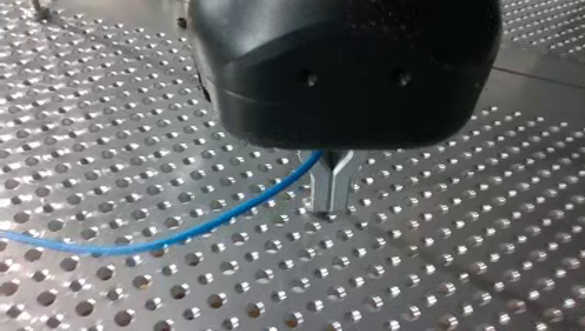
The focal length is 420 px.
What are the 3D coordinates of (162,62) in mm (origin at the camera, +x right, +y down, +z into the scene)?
(-113, -95, 356)

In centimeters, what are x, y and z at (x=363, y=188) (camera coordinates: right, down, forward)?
(4.6, 0.9, 28.4)

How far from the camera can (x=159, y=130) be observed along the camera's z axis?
0.300 metres

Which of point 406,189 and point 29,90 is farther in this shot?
point 29,90

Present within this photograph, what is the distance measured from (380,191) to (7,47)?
32.2cm

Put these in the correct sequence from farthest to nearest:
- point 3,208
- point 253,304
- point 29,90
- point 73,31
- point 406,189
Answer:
point 73,31 > point 29,90 > point 406,189 > point 3,208 > point 253,304

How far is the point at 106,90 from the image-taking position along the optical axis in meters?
0.322

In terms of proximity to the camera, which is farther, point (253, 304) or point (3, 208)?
point (3, 208)

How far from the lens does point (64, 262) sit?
8.77 inches

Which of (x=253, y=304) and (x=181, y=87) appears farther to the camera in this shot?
(x=181, y=87)

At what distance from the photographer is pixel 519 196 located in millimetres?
294

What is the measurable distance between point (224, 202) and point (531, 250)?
0.194m

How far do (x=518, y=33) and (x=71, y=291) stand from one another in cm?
48.8

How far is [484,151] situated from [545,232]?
77 millimetres

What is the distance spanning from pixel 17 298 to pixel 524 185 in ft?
1.057

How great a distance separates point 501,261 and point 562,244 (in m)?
0.048

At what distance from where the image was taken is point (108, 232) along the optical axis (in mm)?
238

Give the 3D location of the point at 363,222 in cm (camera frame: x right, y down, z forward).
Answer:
(4.2, 3.0, 26.1)

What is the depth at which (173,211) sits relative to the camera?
0.252 m

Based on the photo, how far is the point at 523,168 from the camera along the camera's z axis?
0.315 metres

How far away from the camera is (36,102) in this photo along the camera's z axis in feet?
1.003

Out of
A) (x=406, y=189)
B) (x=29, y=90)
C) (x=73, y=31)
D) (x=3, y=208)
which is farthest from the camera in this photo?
(x=73, y=31)

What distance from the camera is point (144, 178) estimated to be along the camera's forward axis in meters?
0.270
